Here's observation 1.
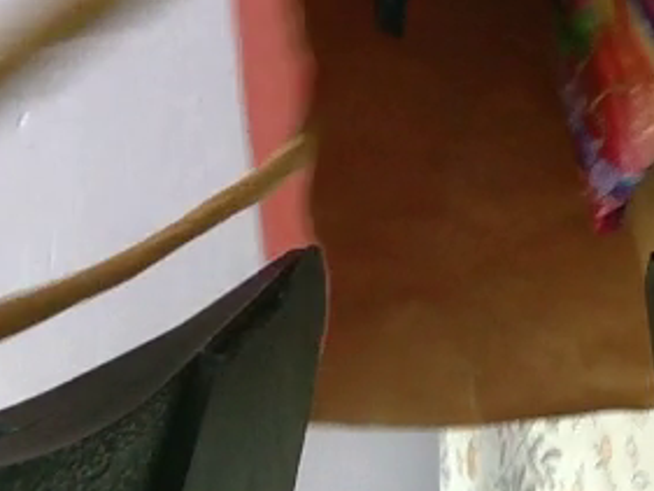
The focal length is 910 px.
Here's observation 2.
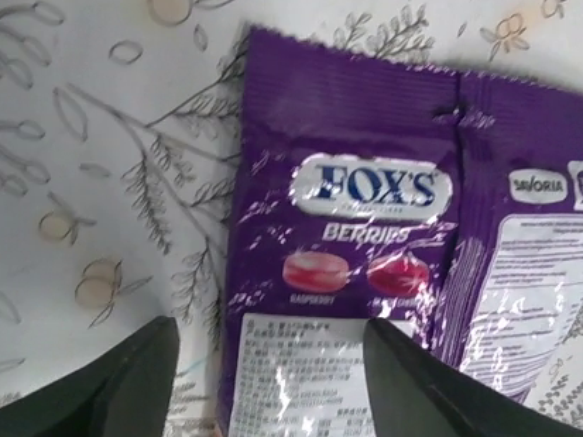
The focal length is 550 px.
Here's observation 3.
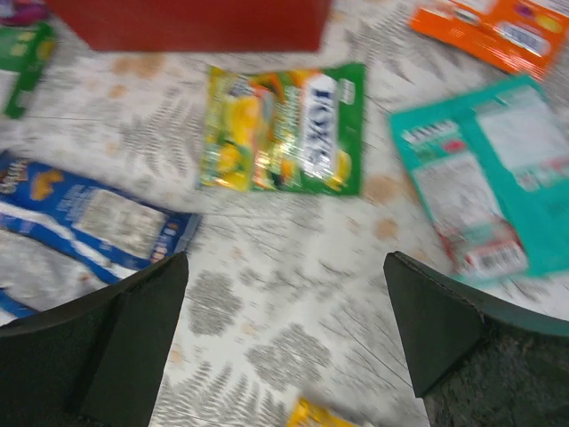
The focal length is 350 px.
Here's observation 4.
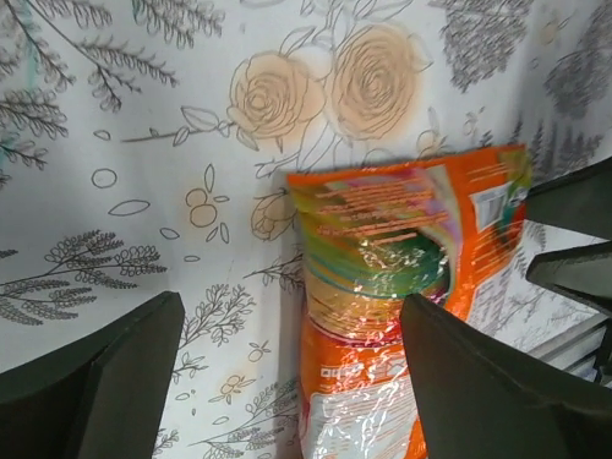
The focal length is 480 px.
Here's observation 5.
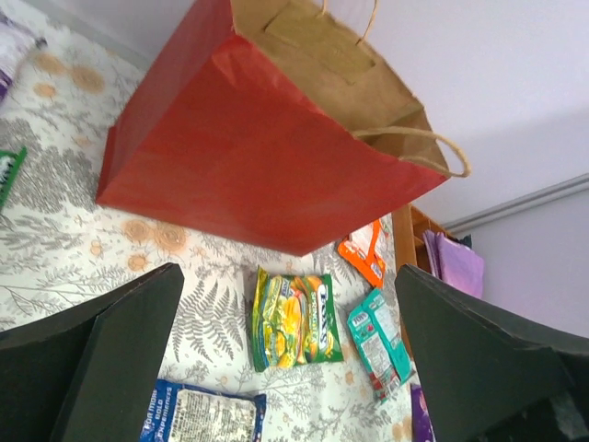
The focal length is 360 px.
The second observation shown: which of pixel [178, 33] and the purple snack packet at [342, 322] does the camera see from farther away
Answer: The purple snack packet at [342, 322]
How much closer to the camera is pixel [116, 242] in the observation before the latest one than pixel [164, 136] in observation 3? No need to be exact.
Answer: 27 centimeters
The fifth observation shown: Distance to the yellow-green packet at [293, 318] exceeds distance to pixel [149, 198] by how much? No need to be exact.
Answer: Around 11 centimeters
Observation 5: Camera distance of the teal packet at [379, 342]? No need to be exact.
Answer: Around 62 centimeters
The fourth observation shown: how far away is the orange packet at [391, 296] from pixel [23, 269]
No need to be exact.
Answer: Around 12 centimeters
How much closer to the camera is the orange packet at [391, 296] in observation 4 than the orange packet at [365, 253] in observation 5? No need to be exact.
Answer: 52 centimeters
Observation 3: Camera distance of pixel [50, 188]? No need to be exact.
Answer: Around 39 centimeters
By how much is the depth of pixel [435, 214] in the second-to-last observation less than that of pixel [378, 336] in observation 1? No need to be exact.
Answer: 6 centimeters
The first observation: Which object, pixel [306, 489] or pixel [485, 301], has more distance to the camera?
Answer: Pixel [306, 489]
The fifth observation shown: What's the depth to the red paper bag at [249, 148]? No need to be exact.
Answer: Around 31 centimeters
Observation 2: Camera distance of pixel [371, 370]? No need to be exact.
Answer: Around 14 centimeters
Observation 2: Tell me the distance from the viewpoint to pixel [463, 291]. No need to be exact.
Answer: Around 16 centimeters
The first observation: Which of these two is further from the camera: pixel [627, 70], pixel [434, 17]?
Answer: Pixel [434, 17]
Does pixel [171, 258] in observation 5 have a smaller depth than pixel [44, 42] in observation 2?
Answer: Nope
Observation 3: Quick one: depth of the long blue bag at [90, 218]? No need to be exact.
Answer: Around 36 centimeters
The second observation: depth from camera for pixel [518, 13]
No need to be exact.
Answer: Around 16 centimeters
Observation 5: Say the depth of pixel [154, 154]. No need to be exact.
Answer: Around 32 centimeters
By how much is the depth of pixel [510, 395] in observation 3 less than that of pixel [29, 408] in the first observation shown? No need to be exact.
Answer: 3 centimeters
